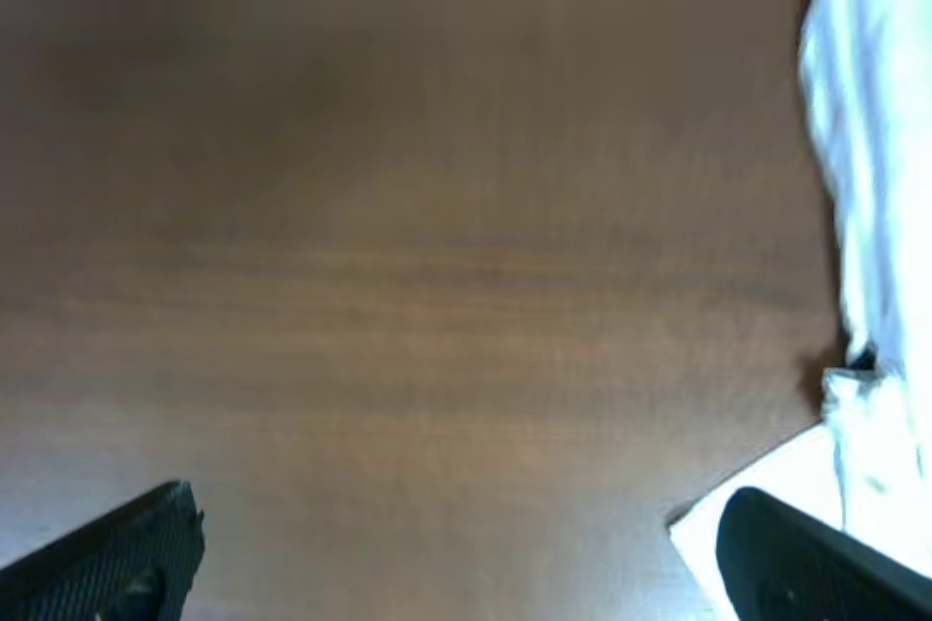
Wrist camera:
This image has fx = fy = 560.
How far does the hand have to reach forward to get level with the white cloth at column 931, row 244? Approximately 18.6 cm.
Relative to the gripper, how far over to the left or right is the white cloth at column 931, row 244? It's 22.6 cm to the right.
